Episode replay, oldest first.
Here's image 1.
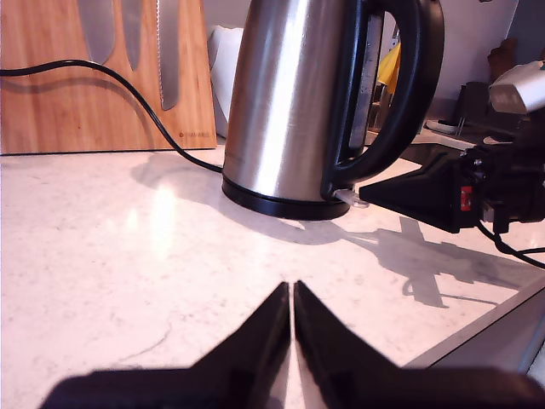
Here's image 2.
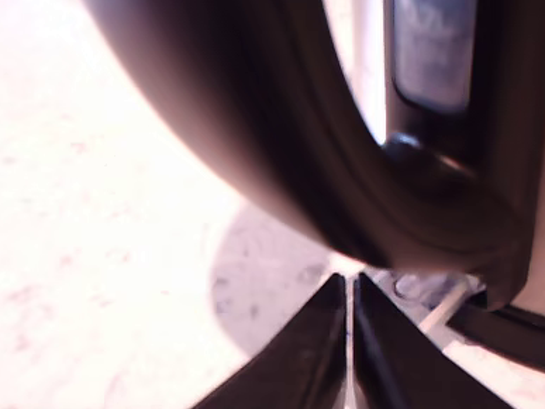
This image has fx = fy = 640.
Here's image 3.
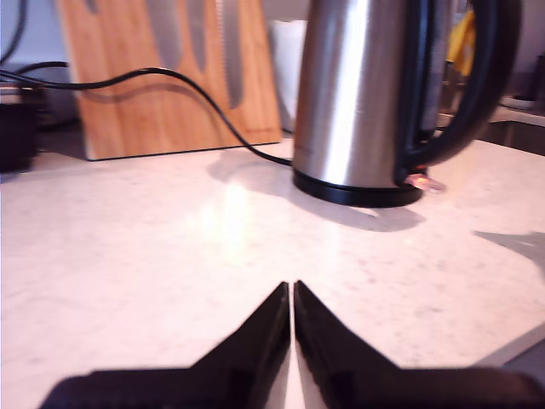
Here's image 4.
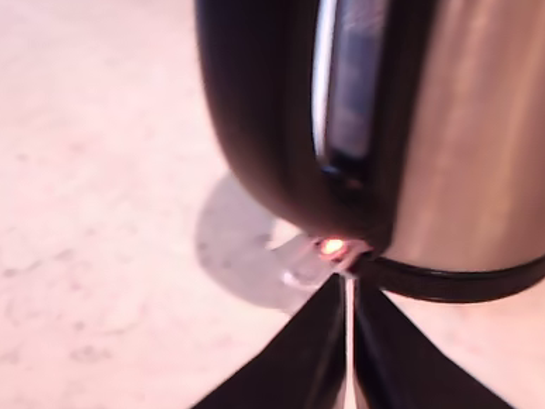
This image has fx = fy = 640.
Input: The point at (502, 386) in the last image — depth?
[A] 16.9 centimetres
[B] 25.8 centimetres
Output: [B]
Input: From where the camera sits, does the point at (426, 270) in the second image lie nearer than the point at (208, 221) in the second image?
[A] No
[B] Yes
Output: [B]
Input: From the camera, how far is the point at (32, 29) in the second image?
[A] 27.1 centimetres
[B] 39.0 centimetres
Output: [B]
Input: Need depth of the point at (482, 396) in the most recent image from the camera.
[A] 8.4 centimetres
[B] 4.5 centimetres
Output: [A]
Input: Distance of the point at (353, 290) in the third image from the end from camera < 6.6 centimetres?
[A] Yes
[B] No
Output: [B]
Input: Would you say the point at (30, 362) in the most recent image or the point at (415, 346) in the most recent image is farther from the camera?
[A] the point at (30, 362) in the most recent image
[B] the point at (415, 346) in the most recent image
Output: [A]
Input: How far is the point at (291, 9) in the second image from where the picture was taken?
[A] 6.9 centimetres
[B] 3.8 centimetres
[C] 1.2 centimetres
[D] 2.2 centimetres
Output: [A]
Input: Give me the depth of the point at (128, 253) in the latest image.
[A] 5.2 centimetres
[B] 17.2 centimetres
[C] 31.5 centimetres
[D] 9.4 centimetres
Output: [C]
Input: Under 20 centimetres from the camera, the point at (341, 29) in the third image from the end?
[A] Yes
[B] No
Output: [B]
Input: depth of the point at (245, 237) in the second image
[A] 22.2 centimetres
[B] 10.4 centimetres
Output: [A]
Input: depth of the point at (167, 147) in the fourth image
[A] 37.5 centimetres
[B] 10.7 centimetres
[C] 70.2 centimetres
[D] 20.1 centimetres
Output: [A]
